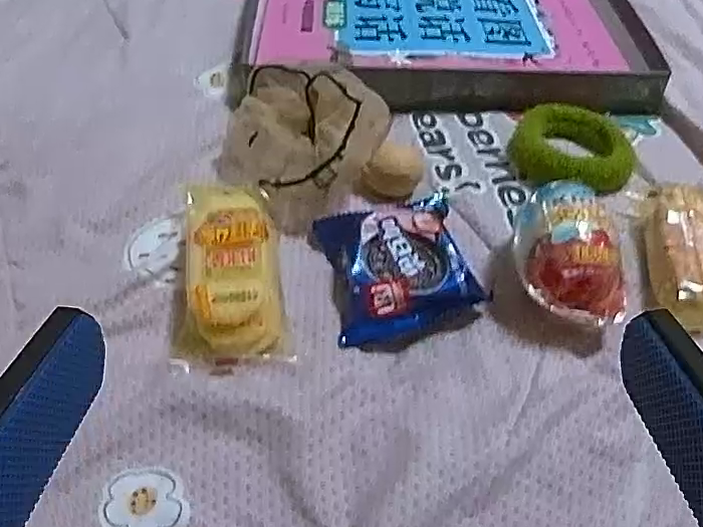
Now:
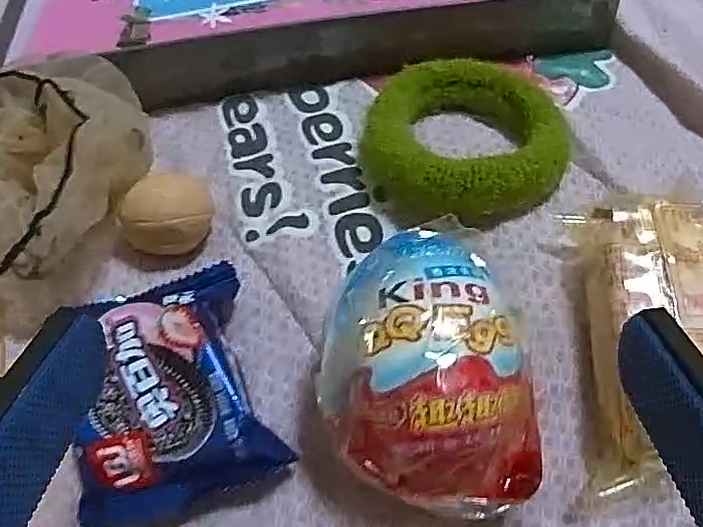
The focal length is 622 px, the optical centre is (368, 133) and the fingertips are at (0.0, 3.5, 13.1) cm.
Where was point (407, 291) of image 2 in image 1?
[567, 199]
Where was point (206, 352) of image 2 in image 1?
[443, 236]
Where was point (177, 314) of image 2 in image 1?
[424, 215]
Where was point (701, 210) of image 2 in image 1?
out of view
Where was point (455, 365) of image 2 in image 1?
[592, 232]
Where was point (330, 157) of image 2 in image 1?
[488, 154]
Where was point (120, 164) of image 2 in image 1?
[378, 131]
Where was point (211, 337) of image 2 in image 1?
[443, 230]
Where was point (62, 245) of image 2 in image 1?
[349, 169]
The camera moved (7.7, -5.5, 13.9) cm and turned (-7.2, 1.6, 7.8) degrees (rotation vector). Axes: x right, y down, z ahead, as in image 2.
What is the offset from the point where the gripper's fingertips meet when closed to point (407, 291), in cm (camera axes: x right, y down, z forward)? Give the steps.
Match in image 1: (567, 199)
Lens distortion: small
With the camera's turn undone = (567, 199) rotated by (7.2, -1.6, -7.8) degrees = (549, 94)
Parallax in y = 94 - 291 = -197 px
Pixels from centre = 94 - 133 = -39 px
Depth = (focal length * move down - pixels from centre * move ahead) / parallax = (622 * (-5.5) - (-39) * 13.9) / (-197) = (-3421 - (-542.1)) / (-197) = -2878.9 / (-197) = 14.6 cm
Right of the camera = (x - centre x) * depth / focal length = (407 - 368) * 14.6 / 622 = 0.9 cm
Down from the camera = (y - centre y) * depth / focal length = (291 - 133) * 14.6 / 622 = 3.7 cm
From the fingertips = (right, down, depth) - fingertips = (0.9, 3.7, 14.6) - (0.0, 3.5, 13.1) = (0.9, 0.2, 1.5) cm
Would closing now pinch that exact spot? maybe
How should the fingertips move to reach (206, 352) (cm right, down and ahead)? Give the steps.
Match in image 1: (443, 236)
Lens distortion: large, but it has little effect on this depth
With the camera's turn undone = (443, 236) rotated by (7.2, -1.6, -7.8) degrees = (432, 147)
Parallax in x = 432 - 206 = 226 px
Pixels from centre = 432 - 368 = 64 px
Depth = (focal length * move right - pixels from centre * move ahead) / parallax = (622 * 7.7 - 64 * 13.9) / 226 = (4789.4 - 889.6) / 226 = 3899.8 / 226 = 17.3 cm
Right of the camera ≈ -4.8 cm
Down from the camera ≈ 6.5 cm
From the fingertips = (right, down, depth) - fingertips = (-4.8, 6.5, 17.3) - (0.0, 3.5, 13.1) = (-4.8, 3.0, 4.2) cm
Would closing now pinch that exact spot? no
